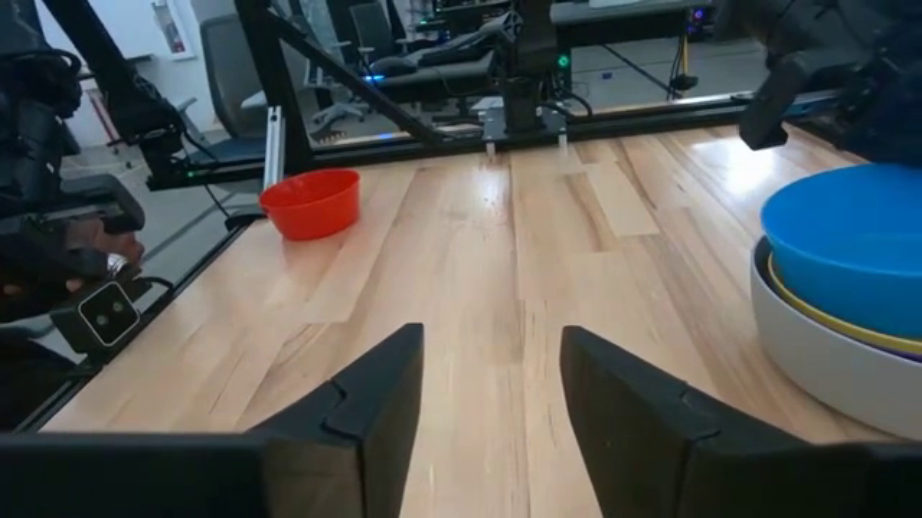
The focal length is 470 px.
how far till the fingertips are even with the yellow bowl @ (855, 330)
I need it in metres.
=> 0.09
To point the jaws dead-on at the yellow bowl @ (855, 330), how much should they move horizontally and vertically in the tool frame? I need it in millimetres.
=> right: 174, then down: 49
